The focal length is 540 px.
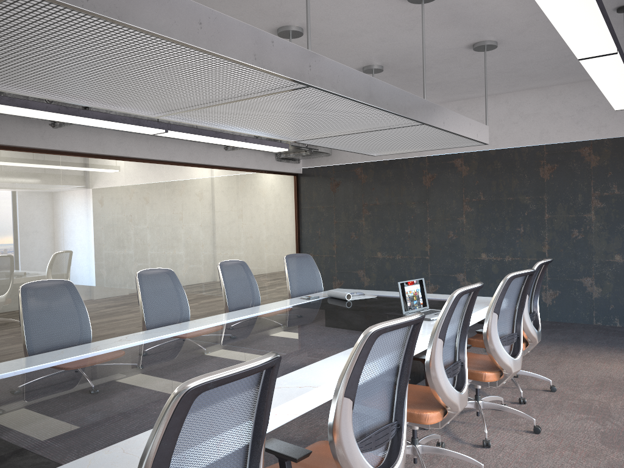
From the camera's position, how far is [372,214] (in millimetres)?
9365

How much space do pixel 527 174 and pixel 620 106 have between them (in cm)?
323

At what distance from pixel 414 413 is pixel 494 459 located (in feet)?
2.77

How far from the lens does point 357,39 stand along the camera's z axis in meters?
5.46

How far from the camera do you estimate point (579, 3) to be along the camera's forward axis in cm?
237

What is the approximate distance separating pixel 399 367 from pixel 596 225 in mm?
6201

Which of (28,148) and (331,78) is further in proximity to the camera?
(28,148)

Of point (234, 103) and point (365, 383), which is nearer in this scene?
point (365, 383)

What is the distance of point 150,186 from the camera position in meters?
7.47

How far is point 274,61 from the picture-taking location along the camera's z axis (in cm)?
276

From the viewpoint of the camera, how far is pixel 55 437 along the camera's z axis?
80.0 inches

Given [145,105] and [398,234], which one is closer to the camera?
[145,105]

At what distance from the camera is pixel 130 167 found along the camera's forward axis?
720cm

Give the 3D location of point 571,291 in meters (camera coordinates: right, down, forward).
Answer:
(3.65, 0.81, 7.61)

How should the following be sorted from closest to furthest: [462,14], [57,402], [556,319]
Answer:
[57,402]
[462,14]
[556,319]

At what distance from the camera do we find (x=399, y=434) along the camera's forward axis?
2.25m

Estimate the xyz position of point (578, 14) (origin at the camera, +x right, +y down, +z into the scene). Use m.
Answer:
(1.23, -1.01, 2.50)

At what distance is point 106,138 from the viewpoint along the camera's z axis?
22.2 feet

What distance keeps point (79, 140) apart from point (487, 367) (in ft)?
17.2

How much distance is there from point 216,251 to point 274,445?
6.51m

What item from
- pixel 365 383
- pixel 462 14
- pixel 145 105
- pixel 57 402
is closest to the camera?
pixel 365 383

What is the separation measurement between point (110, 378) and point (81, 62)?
1.58m

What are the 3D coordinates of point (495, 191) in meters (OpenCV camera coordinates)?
(2.77, -0.65, 8.16)
